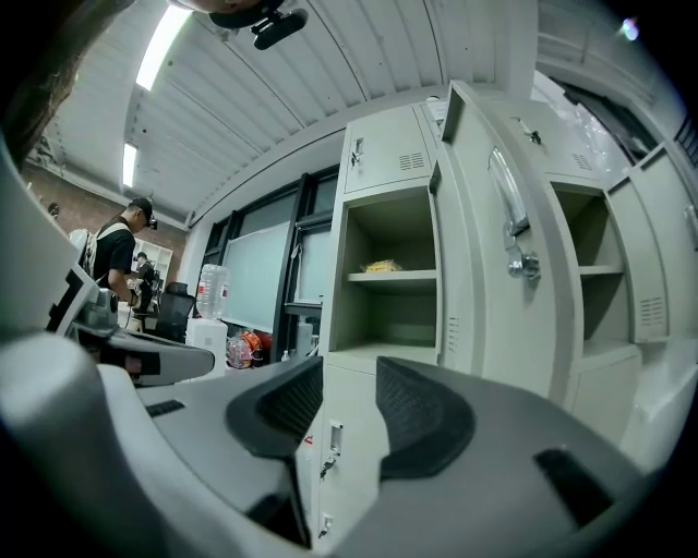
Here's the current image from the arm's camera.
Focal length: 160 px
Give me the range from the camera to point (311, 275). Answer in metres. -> 1.424 metres.
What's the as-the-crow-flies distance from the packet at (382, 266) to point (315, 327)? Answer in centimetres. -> 117.1 centimetres.
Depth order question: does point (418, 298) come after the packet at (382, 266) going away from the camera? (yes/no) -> Yes.
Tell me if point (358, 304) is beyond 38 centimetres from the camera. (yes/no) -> Yes.
